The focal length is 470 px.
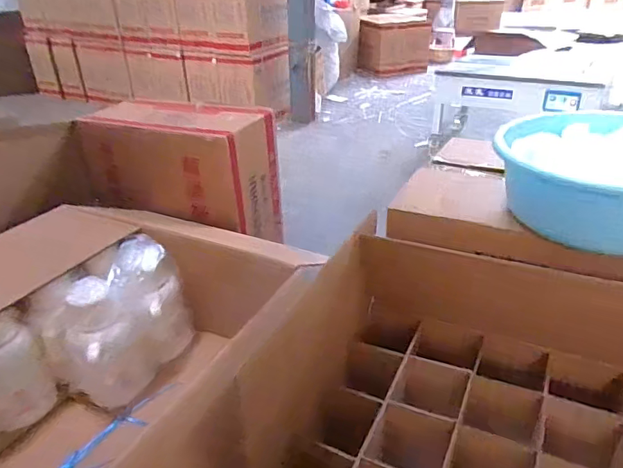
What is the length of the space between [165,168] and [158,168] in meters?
0.03

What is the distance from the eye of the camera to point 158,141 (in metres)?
1.23

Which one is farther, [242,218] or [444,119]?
[444,119]

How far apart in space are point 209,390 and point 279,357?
11.4cm

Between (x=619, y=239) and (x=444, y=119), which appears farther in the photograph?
(x=444, y=119)

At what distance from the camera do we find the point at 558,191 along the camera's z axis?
73.8 centimetres

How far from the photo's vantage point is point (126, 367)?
0.92 meters

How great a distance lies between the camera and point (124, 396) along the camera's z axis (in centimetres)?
94.7

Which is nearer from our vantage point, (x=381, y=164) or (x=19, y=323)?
(x=19, y=323)

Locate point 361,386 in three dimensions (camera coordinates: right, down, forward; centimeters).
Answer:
(9.2, 28.2, 86.7)

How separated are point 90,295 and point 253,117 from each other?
654mm

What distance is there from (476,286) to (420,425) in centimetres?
28.8

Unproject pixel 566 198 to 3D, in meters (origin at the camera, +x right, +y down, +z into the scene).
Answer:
(0.402, -0.055, 0.738)

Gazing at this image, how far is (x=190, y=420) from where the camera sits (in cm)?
58.5

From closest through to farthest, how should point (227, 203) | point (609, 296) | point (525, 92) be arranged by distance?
point (609, 296) < point (227, 203) < point (525, 92)

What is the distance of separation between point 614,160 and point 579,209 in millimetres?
121

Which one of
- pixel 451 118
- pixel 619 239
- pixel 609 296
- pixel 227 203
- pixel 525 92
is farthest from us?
pixel 451 118

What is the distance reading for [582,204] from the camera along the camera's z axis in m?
0.73

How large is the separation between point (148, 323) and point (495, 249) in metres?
0.69

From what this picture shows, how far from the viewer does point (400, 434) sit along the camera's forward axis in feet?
2.59

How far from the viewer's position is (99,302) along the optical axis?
853 mm

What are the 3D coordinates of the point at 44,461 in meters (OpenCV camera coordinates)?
(-0.488, 0.416, 0.854)

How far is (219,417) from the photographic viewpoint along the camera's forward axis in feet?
2.00
